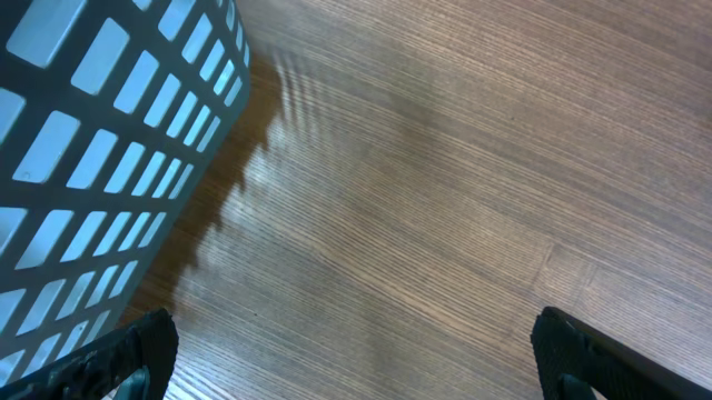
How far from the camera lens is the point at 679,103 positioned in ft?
0.96

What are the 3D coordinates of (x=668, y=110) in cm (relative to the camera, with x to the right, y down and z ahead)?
(25.5, -7.4, 29.2)

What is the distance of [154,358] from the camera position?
85 mm

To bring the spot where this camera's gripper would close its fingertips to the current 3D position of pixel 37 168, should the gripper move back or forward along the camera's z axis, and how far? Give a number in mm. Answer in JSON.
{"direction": "forward", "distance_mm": 25}

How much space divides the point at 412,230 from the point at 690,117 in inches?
9.69

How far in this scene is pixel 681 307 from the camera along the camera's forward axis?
27.5 cm

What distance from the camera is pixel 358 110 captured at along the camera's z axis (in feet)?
0.97

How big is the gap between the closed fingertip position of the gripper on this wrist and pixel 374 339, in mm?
195

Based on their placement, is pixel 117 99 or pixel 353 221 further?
pixel 353 221

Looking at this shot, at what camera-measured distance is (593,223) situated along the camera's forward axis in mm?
283

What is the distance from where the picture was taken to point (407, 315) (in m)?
0.28

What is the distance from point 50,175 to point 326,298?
0.19 metres

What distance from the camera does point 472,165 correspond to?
0.29 meters

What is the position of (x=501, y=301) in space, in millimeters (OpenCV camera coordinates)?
(111, 78, 278)

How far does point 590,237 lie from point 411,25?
0.23 meters

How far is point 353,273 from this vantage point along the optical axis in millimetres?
281

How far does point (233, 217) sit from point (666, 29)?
0.39m

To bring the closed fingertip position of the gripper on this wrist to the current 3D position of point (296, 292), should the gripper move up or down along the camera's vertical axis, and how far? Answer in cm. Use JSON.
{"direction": "down", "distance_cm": 3.8}

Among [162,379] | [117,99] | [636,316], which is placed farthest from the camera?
[636,316]

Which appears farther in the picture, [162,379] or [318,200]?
[318,200]

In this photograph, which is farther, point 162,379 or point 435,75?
point 435,75

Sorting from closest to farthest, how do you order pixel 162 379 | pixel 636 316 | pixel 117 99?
1. pixel 162 379
2. pixel 117 99
3. pixel 636 316

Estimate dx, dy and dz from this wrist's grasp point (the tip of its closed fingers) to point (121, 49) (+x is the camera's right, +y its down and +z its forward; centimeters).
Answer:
(-8.6, -9.0, 3.7)

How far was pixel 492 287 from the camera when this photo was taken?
0.915ft

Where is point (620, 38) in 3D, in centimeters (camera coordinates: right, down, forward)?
(22.1, -13.7, 29.9)

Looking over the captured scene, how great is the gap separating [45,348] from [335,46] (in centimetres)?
27.5

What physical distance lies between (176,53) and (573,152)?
0.29 m
